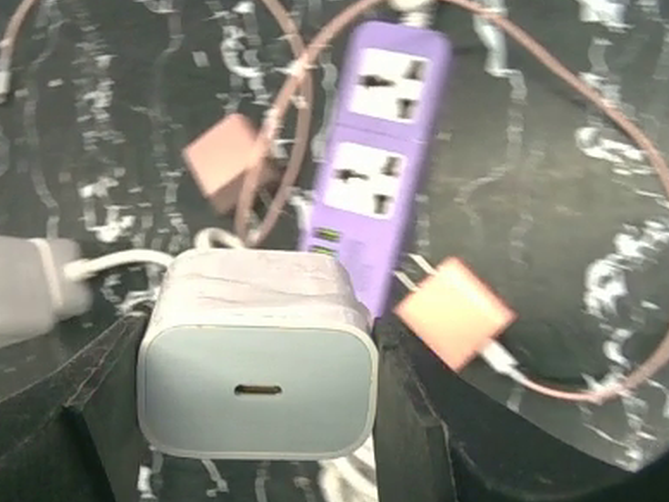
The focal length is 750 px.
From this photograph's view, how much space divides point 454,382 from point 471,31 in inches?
12.86

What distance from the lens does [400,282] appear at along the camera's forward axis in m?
0.401

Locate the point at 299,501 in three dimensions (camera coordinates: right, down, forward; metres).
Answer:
(-0.020, 0.141, 0.422)

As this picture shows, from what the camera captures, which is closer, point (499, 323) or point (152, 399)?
point (152, 399)

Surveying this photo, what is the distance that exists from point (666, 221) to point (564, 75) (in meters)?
0.089

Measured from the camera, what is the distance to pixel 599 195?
15.07 inches

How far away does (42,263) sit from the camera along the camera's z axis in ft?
1.398

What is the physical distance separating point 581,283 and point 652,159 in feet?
0.229

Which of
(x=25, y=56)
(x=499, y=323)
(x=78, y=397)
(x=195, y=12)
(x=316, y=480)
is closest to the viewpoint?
(x=78, y=397)

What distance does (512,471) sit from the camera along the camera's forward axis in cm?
7.4

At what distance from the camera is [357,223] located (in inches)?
15.14

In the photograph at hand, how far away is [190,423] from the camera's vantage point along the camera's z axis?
133mm

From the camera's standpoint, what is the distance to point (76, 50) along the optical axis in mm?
466

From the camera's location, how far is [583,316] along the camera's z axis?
0.384 meters

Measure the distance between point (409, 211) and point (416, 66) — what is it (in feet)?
0.239

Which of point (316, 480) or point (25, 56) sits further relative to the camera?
point (25, 56)

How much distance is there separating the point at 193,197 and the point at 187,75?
0.074 meters

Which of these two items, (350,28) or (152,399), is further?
(350,28)

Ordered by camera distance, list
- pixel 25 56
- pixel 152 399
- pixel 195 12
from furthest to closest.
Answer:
1. pixel 25 56
2. pixel 195 12
3. pixel 152 399

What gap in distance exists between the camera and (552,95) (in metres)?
0.389

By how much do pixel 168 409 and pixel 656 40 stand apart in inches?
13.25

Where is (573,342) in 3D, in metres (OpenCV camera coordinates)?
(0.121, 0.046, 0.385)

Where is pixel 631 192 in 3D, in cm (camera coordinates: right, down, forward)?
(14.8, -2.9, 37.9)
